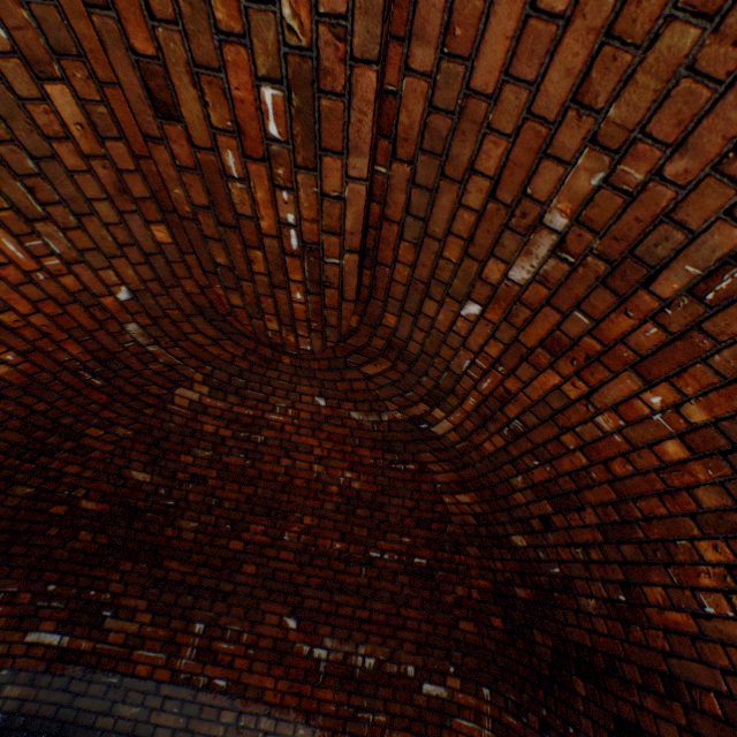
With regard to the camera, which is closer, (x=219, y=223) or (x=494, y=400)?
(x=219, y=223)

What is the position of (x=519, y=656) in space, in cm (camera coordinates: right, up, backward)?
(120, -228, -291)

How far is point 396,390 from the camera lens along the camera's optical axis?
272cm

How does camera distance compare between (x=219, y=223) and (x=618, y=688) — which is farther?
(x=618, y=688)

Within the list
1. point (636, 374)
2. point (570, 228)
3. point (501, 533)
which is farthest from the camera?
point (501, 533)

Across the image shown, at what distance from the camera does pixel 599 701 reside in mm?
2080

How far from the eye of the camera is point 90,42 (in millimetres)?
1146

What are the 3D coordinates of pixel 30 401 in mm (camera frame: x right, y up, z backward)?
(-2313, -225, -2521)

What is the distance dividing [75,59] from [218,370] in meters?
2.04

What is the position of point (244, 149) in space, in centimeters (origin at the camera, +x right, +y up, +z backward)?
(-43, 76, -127)

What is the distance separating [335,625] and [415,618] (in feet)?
2.46

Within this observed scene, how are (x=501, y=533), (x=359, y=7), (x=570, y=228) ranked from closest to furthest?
1. (x=359, y=7)
2. (x=570, y=228)
3. (x=501, y=533)

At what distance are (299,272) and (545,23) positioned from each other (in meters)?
1.23

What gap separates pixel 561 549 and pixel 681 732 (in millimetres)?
815

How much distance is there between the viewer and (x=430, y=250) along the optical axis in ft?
5.18

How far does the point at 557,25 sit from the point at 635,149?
13.7 inches

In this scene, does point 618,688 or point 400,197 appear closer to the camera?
point 400,197

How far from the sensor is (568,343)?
1476 mm

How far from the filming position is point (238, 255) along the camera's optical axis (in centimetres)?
175

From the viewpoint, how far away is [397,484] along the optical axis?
3.42m

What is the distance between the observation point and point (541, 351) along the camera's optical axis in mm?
1605

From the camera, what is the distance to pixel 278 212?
1.49 meters

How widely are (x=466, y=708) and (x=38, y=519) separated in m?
4.06
